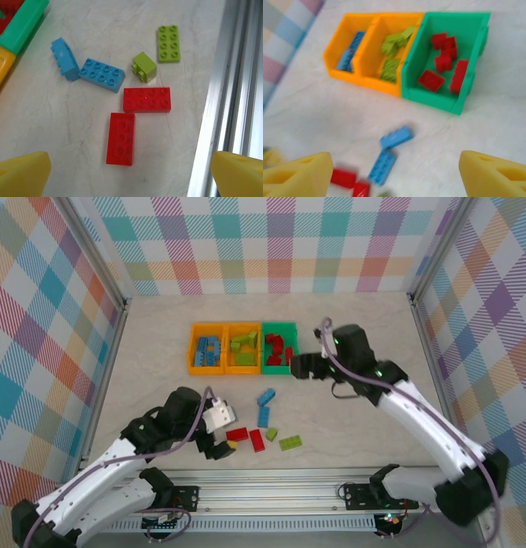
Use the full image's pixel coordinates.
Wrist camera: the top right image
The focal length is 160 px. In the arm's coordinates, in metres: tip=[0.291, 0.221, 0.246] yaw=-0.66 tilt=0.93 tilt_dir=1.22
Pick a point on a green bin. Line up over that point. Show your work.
Green bin: pixel (431, 98)
Going straight down, the gripper lands at: (444, 165)
Gap right in the picture ≈ -0.003 m
Gap up in the picture ≈ 0.116 m
Picture right, in the arm's axes = (cos(yaw), sin(yaw)) = (cos(-0.66), sin(-0.66)) = (0.790, -0.613)
Picture up, in the arm's axes = (-sin(yaw), cos(yaw)) = (0.613, 0.790)
Move = gap right × picture right + gap up × picture up = -0.003 × (0.790, -0.613) + 0.116 × (0.613, 0.790) = (0.069, 0.093) m
Goal = tip + move = (0.291, 0.221) + (0.069, 0.093) = (0.360, 0.314) m
Length of the move = √(0.069² + 0.093²) = 0.116 m
Already lined up (within 0.02 m)? 0.116 ≥ 0.02, so no
